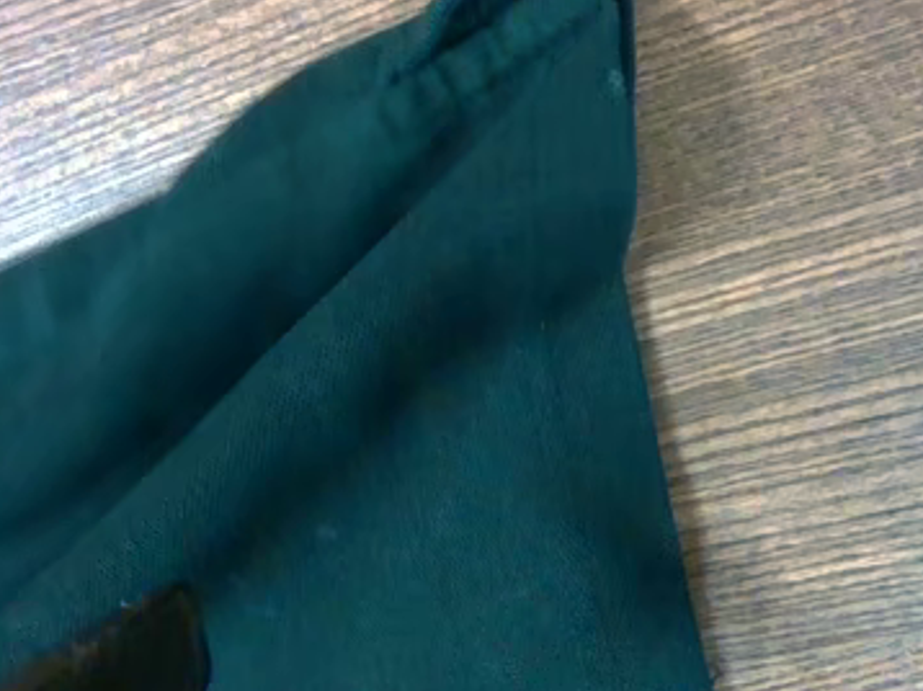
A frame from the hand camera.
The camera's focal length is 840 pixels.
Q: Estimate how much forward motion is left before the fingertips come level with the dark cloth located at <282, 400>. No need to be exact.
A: 6cm
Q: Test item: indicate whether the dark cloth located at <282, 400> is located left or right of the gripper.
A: left
